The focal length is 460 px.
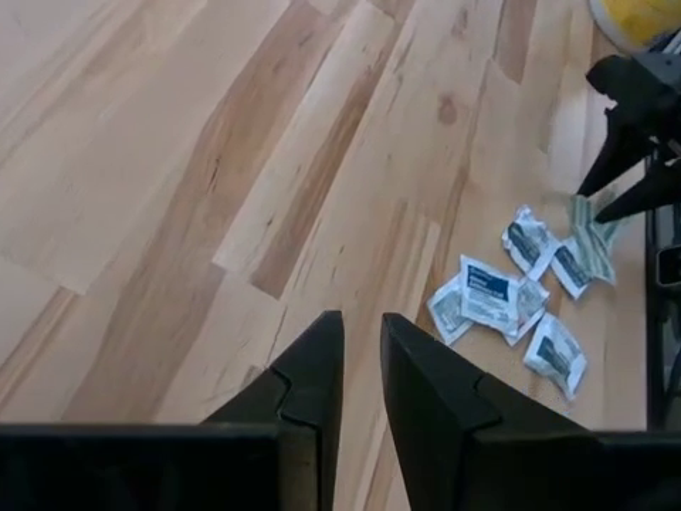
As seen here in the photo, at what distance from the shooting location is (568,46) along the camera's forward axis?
0.535 meters

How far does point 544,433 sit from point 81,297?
21.6 centimetres

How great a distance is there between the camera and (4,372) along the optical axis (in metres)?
0.190

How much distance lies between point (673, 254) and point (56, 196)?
0.490m

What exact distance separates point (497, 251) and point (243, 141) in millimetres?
208

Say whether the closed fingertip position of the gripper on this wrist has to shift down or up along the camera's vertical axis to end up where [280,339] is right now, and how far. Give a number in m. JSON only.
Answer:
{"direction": "down", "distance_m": 0.027}

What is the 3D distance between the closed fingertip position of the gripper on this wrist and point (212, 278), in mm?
157

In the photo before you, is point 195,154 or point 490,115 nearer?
point 195,154

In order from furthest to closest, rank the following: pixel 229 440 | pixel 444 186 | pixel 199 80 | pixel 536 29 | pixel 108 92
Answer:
pixel 536 29, pixel 444 186, pixel 199 80, pixel 108 92, pixel 229 440

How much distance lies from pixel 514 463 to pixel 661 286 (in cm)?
45.9

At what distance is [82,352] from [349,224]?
170mm

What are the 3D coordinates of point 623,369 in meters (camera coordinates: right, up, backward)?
(0.232, -0.094, -0.382)

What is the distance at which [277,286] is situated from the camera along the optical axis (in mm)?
263

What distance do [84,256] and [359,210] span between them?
168 millimetres

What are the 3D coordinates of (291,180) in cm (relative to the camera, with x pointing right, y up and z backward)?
(-3.2, 4.7, -29.3)

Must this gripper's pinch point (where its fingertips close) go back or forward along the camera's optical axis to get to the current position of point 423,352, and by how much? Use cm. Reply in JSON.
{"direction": "back", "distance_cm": 2.7}

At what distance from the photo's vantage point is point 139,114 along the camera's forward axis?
260 mm

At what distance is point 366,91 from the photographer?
0.353 m

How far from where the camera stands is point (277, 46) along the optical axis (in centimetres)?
32.7

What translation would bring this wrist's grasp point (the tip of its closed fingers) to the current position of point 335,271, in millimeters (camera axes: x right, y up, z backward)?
(-9, 10, -176)

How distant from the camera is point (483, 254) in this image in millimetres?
351

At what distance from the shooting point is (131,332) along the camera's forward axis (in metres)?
0.219

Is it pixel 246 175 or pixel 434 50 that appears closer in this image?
pixel 246 175

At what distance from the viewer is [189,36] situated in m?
0.295

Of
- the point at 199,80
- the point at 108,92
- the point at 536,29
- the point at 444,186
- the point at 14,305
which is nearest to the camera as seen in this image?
the point at 14,305

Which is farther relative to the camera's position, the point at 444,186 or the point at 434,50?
the point at 434,50

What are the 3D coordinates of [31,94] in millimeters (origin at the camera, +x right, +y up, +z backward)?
(-163, 85, -235)
